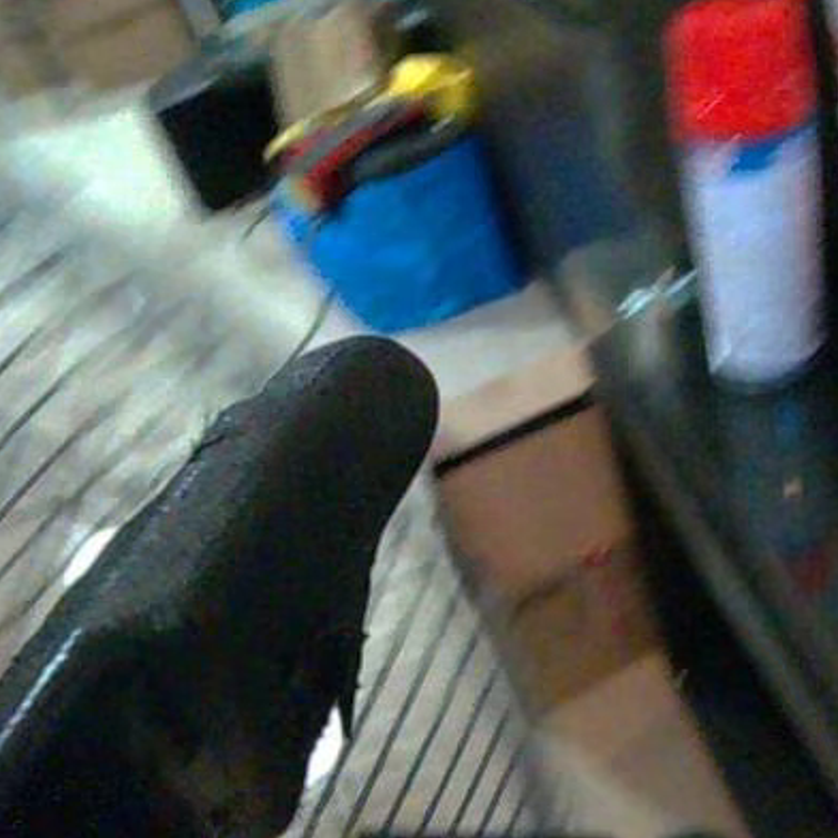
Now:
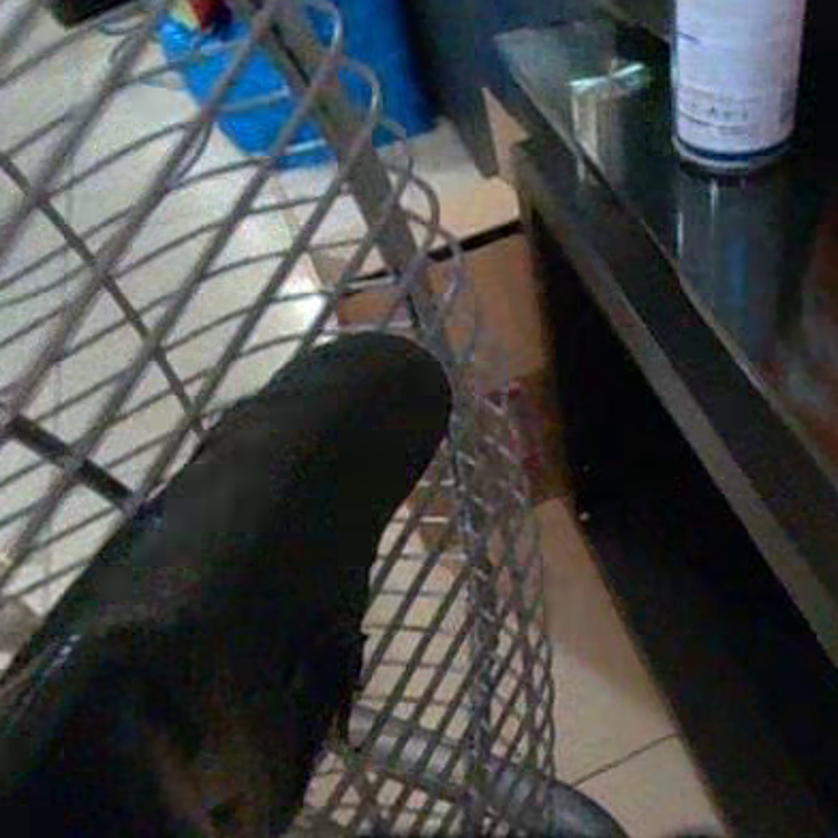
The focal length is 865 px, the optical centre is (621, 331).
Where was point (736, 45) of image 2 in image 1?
[758, 288]
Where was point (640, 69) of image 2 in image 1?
[690, 281]
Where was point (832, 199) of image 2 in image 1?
out of view
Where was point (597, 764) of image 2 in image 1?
out of view
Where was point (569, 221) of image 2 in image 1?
[628, 428]
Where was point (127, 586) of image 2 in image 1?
on the gripper
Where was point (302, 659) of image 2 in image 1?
on the gripper
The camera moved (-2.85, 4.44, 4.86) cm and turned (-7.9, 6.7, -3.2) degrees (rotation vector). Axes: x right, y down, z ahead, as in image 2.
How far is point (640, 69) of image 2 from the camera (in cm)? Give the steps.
Same point in image 1: (690, 281)
Lens distortion: small
With the camera's turn undone = (690, 281) rotated by (7.9, -6.7, 3.2) degrees = (595, 161)
Shift in y = 161 - 69 = 92 px
Pixels from centre = 161 - 331 = -170 px
Depth = (focal length * move down - pixels from centre * move ahead) / shift = (865 * 4.44 - (-170) * 4.86) / 92 = (3840.6 - (-826.2)) / 92 = 4666.8 / 92 = 50.7 cm
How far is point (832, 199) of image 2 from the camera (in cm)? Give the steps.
Same point in image 1: out of view, so can't triangulate
Depth ~ 41.5 cm
